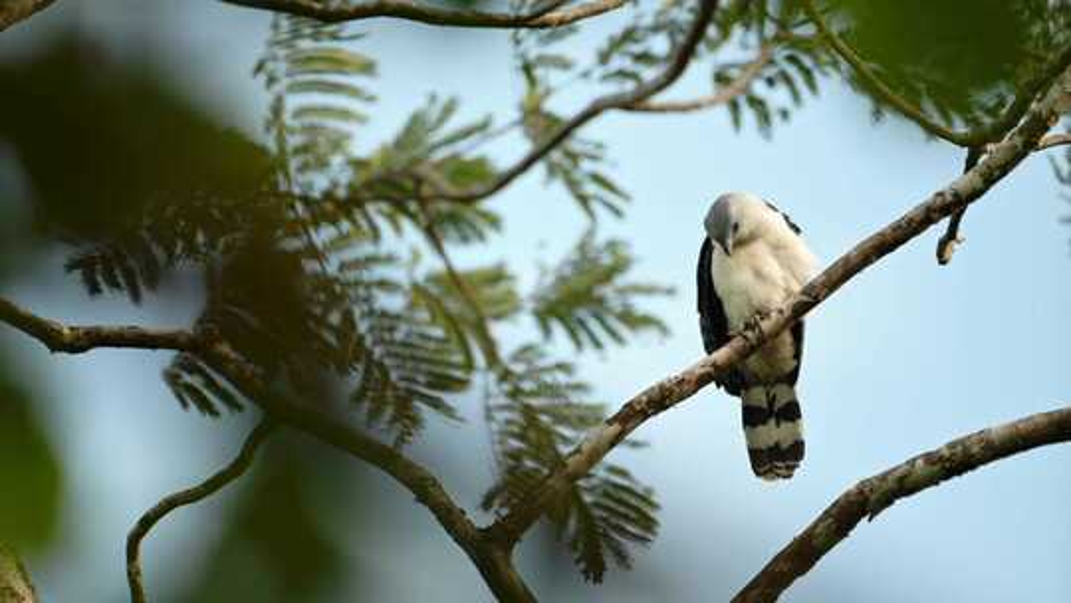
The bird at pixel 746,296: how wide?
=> 10.9 centimeters wide.
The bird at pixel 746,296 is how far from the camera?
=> Maybe 225.9 centimeters.
